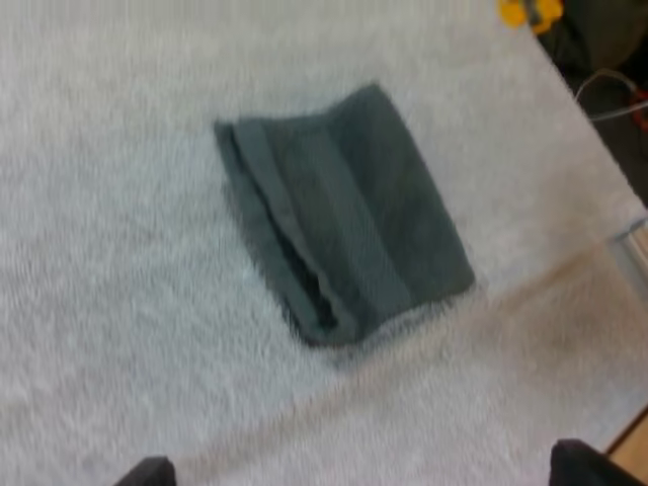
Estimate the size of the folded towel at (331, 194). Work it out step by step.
Physical size ≈ 14.3 cm
Opposite edges: (295, 118), (390, 317)
Size in pixels = sqrt((390 - 295)^2 + (317 - 118)^2) = 221 px
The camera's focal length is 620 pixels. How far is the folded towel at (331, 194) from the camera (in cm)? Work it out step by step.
Distance from the camera = focal length * physical size / size in pixels = 620 * 14.3 / 221 = 40.1 cm
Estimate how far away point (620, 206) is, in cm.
56.0
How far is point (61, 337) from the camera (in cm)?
29.4
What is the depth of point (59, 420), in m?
0.284
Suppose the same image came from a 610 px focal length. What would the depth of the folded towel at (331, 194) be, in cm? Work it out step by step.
Distance from the camera = focal length * physical size / size in pixels = 610 * 14.3 / 221 = 39.5 cm
